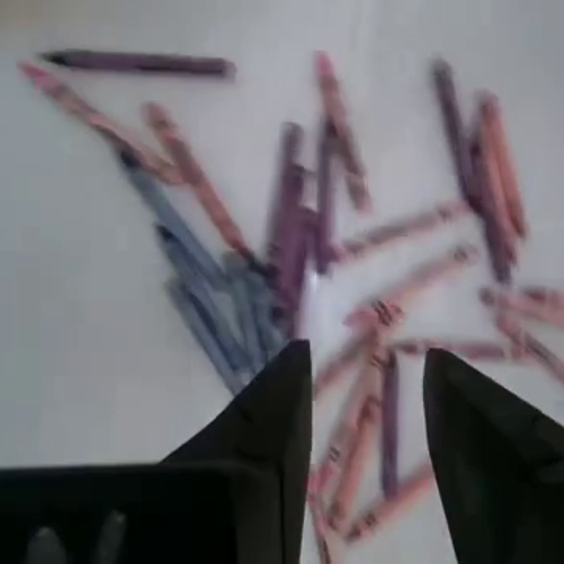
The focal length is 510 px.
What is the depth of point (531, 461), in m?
0.062
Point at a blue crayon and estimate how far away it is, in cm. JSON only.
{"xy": [148, 187], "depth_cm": 27.1}
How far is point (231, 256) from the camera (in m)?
0.282
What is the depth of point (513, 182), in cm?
32.1
